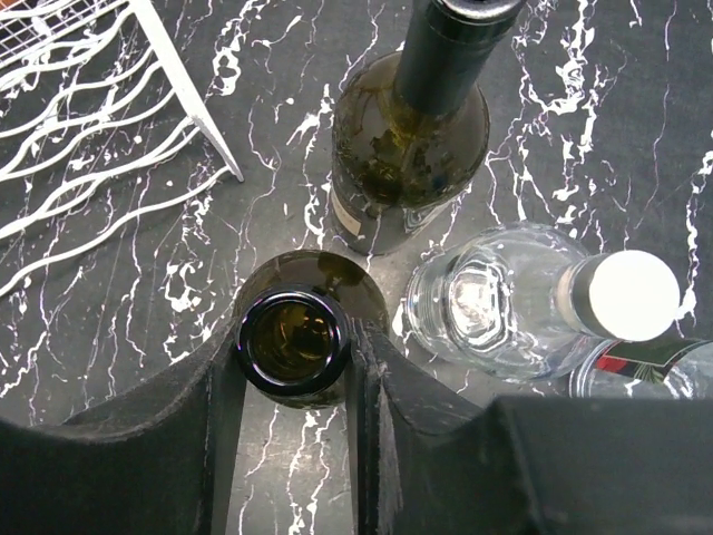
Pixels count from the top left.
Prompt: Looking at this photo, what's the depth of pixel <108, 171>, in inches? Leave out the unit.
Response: 15.1

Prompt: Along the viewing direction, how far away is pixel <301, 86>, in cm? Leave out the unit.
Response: 42.0

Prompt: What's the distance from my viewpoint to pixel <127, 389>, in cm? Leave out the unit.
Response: 38.6

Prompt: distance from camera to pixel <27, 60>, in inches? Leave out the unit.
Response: 16.0

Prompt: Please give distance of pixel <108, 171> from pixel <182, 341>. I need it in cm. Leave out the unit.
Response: 15.3

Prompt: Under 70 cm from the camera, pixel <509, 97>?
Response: Yes.

